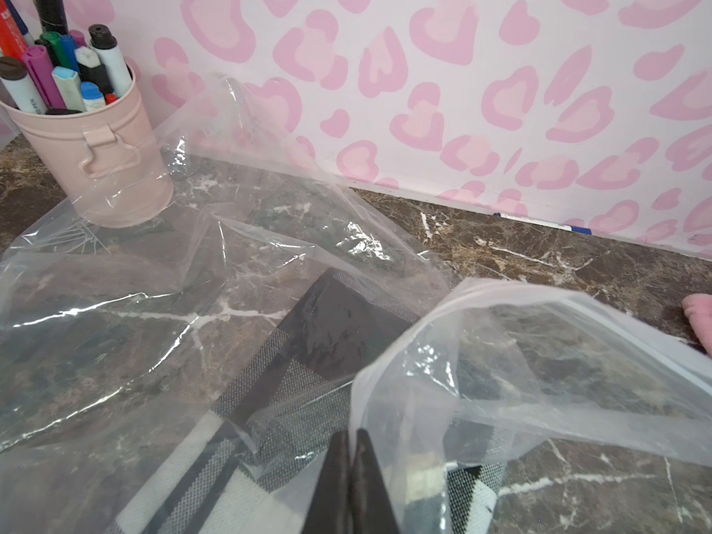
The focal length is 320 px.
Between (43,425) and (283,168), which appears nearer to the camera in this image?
(43,425)

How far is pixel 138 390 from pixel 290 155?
0.293m

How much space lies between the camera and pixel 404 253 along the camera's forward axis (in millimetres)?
360

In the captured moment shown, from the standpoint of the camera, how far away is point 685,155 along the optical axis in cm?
38.3

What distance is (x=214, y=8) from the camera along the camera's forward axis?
11.87 inches

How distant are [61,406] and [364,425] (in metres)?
0.257

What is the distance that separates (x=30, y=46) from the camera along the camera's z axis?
0.679ft

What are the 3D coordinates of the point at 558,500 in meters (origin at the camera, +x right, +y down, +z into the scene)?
(0.164, 0.177, 0.259)

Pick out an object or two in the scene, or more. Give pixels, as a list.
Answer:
- black-and-white checked cloth (299, 368)

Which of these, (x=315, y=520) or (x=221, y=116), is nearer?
(x=315, y=520)

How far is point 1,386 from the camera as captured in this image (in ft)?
0.739

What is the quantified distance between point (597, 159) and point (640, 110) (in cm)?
5.9

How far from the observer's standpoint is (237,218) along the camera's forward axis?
34.6 cm

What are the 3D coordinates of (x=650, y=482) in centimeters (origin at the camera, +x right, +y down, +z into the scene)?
(25.8, 17.6, 28.1)

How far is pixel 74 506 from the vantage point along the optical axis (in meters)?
0.200

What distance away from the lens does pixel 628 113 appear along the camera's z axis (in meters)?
0.353

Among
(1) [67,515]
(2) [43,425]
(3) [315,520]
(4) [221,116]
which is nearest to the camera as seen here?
(3) [315,520]

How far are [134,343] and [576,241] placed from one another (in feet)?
1.704
